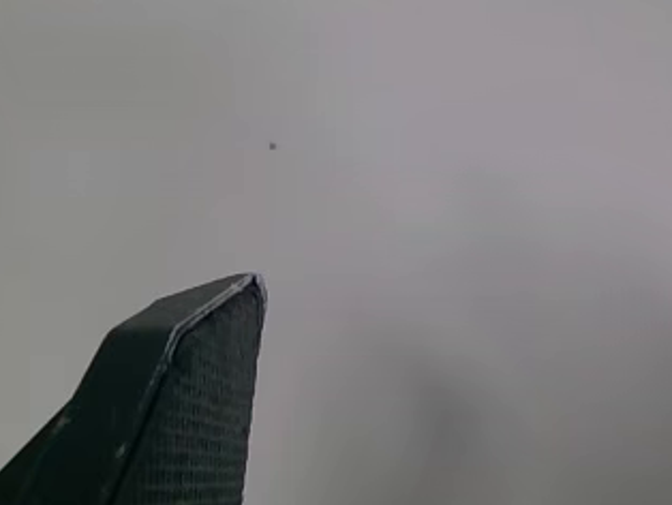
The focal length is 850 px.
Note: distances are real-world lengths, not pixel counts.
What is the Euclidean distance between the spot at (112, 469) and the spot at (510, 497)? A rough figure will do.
10 cm

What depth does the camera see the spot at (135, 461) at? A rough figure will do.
7 cm

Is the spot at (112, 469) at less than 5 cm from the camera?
no

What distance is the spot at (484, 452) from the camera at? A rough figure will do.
15 cm

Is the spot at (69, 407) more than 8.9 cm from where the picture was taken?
no

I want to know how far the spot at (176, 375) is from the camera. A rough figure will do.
7 cm

